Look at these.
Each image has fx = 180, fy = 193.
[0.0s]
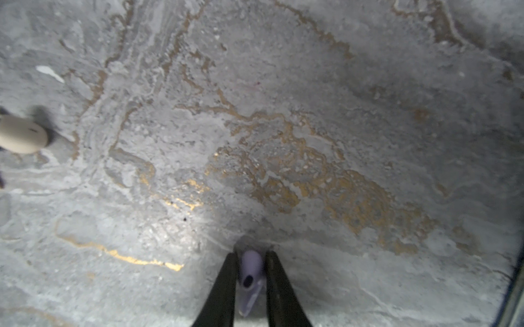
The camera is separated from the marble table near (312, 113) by 9.3 centimeters.
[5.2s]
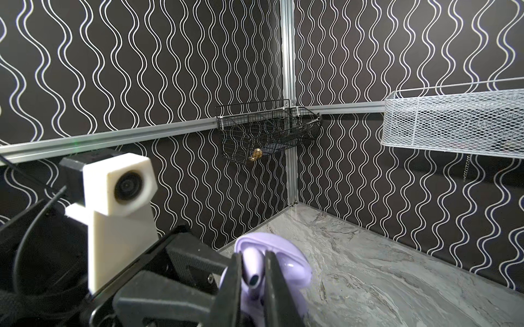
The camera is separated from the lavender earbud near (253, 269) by 8.5 centimeters.
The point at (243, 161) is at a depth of 68.1 centimeters.
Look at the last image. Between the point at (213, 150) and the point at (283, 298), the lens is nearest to the point at (283, 298).
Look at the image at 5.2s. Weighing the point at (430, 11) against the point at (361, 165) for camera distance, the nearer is the point at (430, 11).
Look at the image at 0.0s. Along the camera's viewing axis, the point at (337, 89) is 9.3 centimeters out.
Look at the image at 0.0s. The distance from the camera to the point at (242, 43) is 9.1 centimeters.
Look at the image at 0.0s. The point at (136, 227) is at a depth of 9.7 centimeters.
